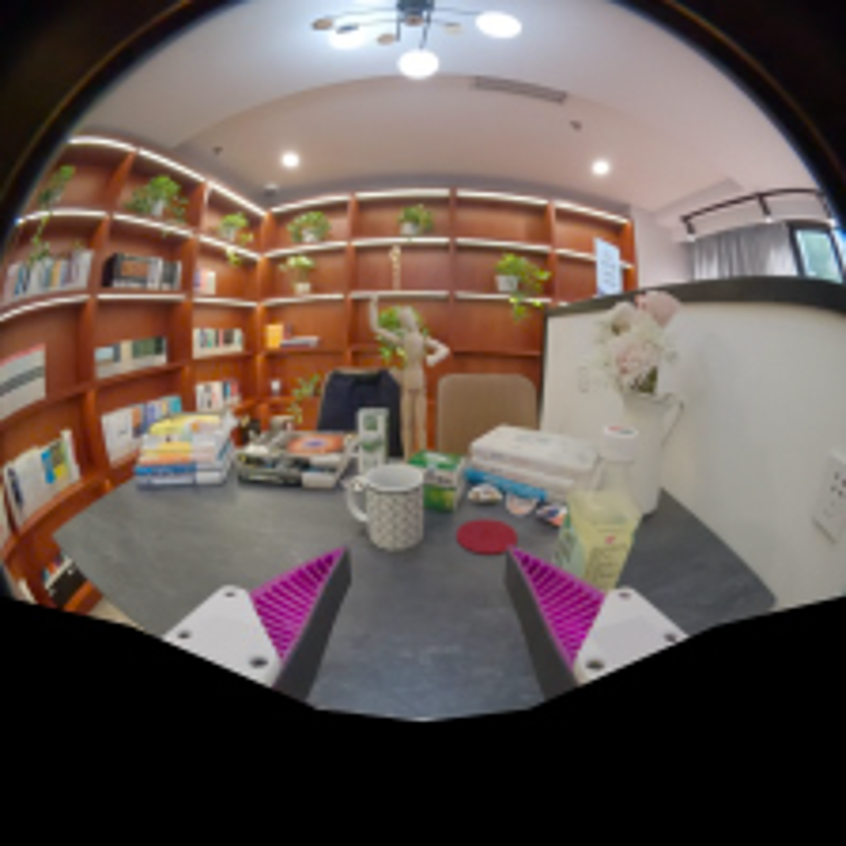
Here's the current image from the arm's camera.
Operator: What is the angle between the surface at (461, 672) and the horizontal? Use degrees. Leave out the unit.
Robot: 0
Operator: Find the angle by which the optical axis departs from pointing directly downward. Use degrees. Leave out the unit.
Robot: 75
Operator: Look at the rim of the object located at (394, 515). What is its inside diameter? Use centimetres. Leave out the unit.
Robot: 6.7
